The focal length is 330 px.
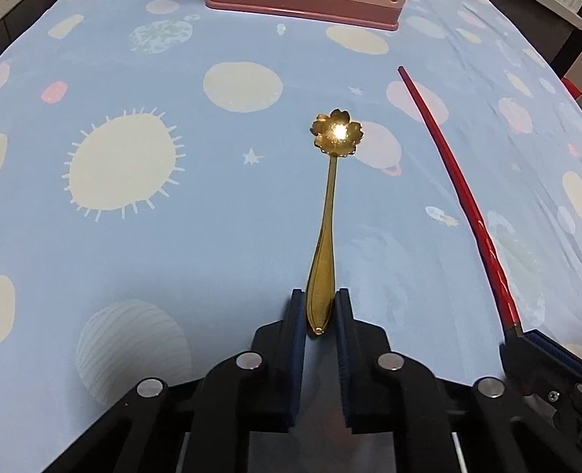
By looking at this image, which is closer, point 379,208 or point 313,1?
point 379,208

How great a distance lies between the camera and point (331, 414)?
0.112 metres

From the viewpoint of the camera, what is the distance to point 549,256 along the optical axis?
0.162 meters

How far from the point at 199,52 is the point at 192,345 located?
0.185 m

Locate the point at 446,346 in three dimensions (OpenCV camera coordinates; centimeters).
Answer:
(6.9, 5.1, 13.0)

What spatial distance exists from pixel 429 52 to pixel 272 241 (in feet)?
0.785

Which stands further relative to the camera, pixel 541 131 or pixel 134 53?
pixel 541 131

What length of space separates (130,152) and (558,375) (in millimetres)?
231

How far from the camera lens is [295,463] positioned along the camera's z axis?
0.101m

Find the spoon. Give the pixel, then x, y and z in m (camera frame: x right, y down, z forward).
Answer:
[327,219], at (0.017, -0.008, 0.150)

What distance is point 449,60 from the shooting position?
245mm

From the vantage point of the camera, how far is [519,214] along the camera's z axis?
172 millimetres

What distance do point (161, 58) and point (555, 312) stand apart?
11.86 inches

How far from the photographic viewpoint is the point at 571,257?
16.5cm

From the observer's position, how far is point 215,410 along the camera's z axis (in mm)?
66

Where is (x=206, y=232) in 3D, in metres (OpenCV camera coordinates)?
(-0.037, -0.001, 0.139)

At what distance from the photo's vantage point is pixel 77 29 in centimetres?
18.7

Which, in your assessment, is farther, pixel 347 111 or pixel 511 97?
pixel 511 97
